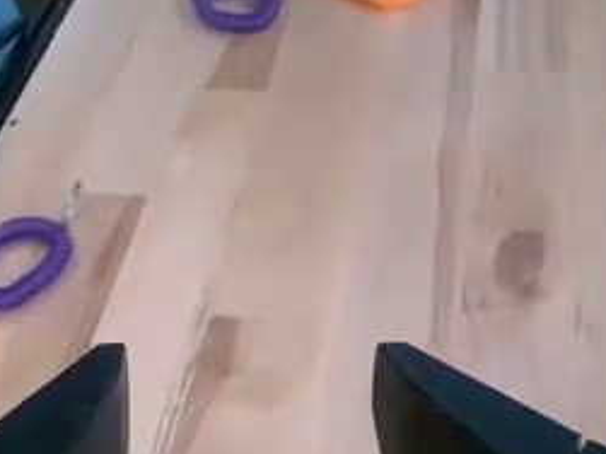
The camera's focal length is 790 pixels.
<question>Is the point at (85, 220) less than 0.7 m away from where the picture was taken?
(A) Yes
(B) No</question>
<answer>A</answer>
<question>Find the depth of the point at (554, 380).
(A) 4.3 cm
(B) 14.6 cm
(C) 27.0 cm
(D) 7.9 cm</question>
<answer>C</answer>
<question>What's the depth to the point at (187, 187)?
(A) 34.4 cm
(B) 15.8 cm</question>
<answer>A</answer>
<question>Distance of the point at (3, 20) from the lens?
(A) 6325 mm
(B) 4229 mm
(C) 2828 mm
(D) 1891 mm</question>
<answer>D</answer>
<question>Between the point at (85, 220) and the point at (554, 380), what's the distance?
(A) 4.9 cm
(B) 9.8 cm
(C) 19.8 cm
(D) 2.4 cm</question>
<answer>C</answer>
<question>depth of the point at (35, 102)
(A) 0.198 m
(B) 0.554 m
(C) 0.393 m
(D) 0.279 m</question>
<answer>C</answer>
